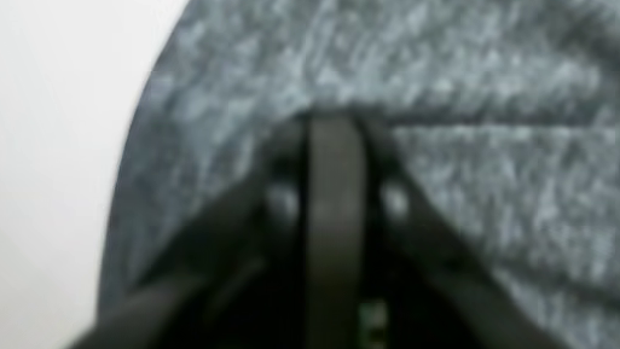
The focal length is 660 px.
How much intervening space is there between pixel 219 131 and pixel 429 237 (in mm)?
49

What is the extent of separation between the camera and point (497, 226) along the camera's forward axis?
11.9 cm

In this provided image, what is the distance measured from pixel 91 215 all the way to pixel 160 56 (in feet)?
0.107

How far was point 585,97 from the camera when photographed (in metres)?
0.133

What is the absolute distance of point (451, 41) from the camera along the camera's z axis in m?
0.133

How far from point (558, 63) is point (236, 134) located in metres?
0.067

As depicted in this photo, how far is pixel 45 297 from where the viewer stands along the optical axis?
11.5 centimetres

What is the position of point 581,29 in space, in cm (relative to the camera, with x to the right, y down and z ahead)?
(5.6, -2.9, 13.5)

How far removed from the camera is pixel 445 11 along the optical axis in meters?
0.135

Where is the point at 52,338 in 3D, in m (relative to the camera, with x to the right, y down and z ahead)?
(-0.045, 0.029, 0.113)

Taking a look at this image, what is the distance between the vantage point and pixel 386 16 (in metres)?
0.134

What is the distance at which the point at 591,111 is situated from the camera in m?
0.132

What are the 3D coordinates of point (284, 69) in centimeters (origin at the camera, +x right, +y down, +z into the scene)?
(-0.5, -2.0, 12.8)

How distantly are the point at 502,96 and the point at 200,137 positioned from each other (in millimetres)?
60

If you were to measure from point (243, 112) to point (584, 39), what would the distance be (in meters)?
0.071

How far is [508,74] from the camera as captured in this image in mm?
132

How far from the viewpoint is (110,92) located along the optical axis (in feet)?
0.403
